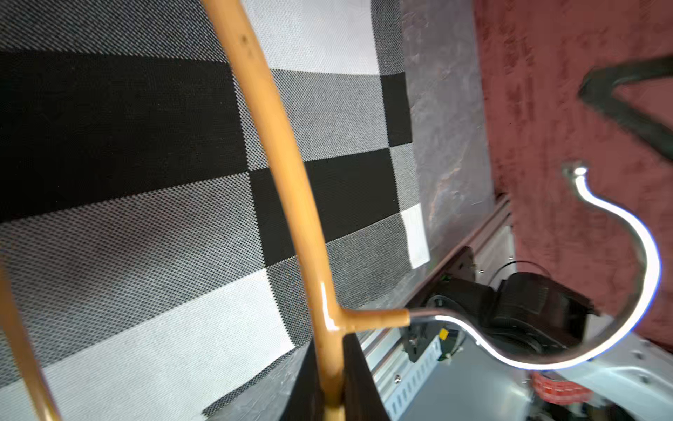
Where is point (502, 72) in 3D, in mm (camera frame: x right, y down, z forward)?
(329, -249, 462)

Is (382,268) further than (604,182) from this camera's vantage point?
No

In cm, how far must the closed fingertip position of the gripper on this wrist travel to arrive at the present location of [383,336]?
22.5

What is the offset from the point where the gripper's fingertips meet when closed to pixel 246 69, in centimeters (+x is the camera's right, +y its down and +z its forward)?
(-1.9, -7.9, -4.4)

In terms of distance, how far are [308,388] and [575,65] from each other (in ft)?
1.91

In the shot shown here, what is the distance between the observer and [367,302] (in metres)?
0.26

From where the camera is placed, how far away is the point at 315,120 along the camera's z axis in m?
0.21

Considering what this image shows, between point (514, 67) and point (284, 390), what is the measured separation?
23.77 inches

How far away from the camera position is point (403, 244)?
28.9 cm

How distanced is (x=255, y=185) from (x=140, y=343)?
0.12 meters

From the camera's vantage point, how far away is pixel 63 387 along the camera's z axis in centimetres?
12.5

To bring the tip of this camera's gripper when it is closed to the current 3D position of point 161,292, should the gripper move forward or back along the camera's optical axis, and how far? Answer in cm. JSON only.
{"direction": "forward", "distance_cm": 5.4}

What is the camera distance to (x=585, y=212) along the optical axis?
44.1 cm

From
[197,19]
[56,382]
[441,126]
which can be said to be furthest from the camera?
[441,126]

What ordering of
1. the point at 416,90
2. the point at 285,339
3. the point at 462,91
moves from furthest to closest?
1. the point at 462,91
2. the point at 416,90
3. the point at 285,339

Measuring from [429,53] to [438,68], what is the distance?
2.6 cm

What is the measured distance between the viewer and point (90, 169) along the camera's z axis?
0.425 ft

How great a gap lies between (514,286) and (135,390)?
35.0 centimetres

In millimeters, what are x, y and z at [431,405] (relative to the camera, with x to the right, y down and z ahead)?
(147, 277, 354)

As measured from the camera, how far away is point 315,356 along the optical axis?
0.08 m

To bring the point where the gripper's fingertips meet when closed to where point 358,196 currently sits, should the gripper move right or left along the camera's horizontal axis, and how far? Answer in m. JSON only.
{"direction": "right", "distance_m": 0.026}

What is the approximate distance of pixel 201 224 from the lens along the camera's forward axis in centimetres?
16.3

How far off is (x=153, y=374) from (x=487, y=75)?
25.43 inches

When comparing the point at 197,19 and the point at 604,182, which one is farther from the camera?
the point at 604,182

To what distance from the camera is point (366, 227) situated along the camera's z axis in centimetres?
25.8

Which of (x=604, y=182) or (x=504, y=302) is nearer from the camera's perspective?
(x=504, y=302)

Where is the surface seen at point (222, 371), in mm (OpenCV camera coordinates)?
(-82, 112, 174)
